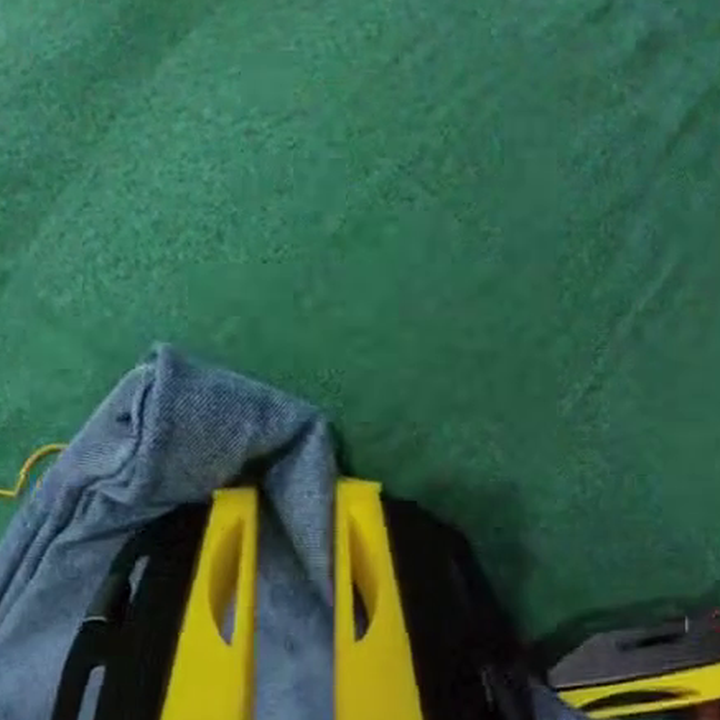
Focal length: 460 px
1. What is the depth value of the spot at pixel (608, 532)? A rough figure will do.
172 mm.
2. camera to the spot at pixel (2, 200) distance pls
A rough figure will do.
163 mm.
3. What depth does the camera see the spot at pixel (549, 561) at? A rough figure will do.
170 mm.
